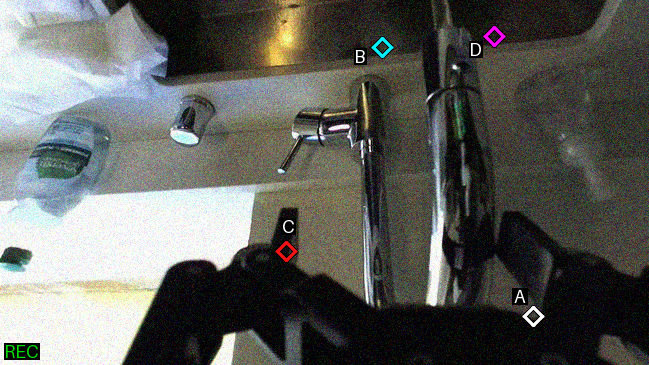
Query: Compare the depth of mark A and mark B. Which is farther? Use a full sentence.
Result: Between mark A and mark B, the more distant from the lens is mark B.
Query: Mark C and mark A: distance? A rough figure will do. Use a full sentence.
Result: The distance from mark C to mark A is 15 inches.
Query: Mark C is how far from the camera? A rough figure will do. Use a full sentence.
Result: From where the picture was taken, mark C is about 5 inches away.
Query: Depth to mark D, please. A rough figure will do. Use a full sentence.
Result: Mark D is at a depth of 19 inches.
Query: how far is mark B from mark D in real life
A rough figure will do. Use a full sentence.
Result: From mark D to mark B it is 6 inches.
